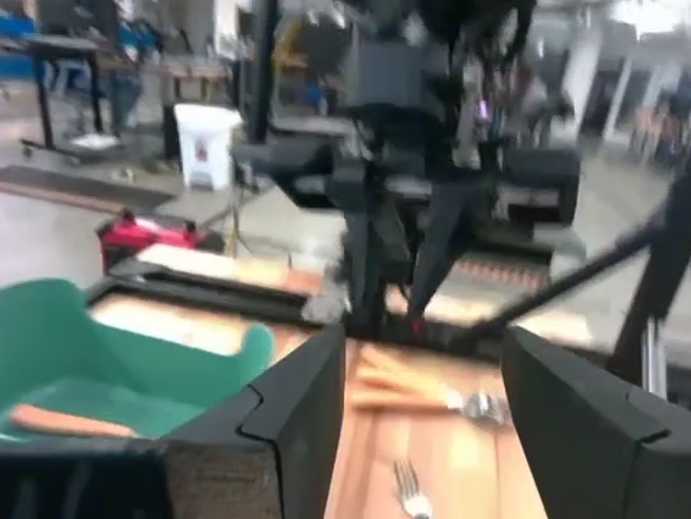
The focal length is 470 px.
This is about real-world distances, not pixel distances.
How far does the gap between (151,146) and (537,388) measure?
16.092 feet

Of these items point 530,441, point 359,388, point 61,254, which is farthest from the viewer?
point 61,254

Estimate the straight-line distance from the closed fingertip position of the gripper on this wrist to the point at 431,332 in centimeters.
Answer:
55.6

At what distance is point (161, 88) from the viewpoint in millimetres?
4713

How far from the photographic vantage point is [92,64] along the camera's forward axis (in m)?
4.253

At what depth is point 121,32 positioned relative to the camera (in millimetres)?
4037

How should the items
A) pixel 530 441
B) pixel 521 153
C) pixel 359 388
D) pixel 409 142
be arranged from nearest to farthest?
1. pixel 530 441
2. pixel 521 153
3. pixel 409 142
4. pixel 359 388

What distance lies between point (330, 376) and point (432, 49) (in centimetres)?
18.0

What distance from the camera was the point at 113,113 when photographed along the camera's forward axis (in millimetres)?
4502

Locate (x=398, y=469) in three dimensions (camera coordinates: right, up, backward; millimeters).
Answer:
(52, -203, -446)

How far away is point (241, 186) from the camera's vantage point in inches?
45.50

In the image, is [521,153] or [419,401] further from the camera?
[419,401]

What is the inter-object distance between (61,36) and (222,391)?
448.7 centimetres

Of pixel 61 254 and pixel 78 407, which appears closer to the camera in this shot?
pixel 78 407

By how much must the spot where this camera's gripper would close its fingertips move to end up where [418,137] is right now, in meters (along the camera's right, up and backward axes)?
(0.021, 0.086, -0.145)

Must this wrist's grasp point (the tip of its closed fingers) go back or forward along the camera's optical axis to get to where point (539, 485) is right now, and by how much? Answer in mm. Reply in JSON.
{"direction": "back", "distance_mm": 24}

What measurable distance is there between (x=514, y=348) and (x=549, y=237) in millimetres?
949

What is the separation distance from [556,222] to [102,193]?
3.793 meters

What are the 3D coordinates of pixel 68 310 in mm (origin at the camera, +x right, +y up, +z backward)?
(-282, -52, -496)

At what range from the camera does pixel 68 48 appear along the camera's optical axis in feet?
12.823

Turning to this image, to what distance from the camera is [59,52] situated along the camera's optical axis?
392.7 cm

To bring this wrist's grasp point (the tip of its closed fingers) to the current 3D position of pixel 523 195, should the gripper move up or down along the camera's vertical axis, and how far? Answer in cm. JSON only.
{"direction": "up", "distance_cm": 5.6}

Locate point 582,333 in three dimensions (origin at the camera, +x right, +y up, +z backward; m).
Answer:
(0.373, -0.117, -0.701)

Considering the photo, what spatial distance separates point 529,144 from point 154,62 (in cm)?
507.0

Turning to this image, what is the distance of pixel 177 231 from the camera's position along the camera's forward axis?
2067 millimetres

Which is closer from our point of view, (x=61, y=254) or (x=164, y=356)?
(x=164, y=356)

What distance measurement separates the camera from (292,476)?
0.214 feet
